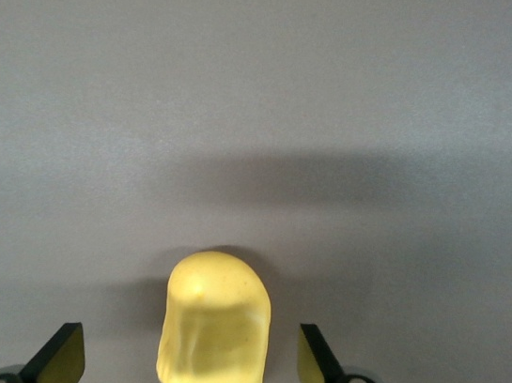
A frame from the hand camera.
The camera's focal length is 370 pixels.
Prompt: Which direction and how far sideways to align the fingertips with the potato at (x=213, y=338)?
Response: Maybe 1.0cm to the right.

